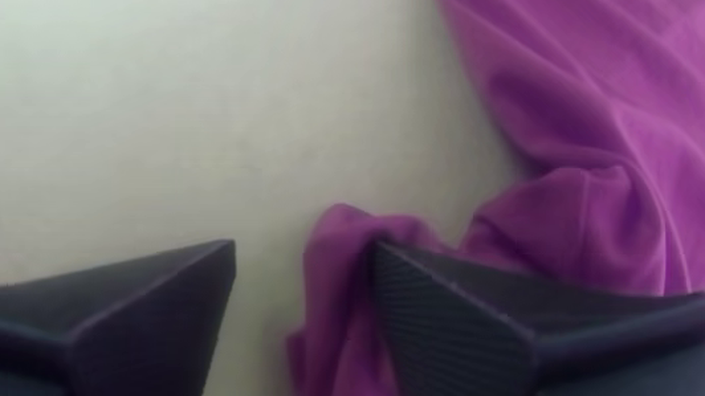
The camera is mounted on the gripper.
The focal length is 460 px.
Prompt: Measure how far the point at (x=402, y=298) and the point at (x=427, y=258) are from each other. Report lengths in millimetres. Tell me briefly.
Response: roughly 10 mm

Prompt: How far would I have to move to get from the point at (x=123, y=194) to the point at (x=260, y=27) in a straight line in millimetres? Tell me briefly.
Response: Approximately 75 mm.

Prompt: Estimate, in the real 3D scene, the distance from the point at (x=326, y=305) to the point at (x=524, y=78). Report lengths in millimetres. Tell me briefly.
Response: Close to 87 mm.

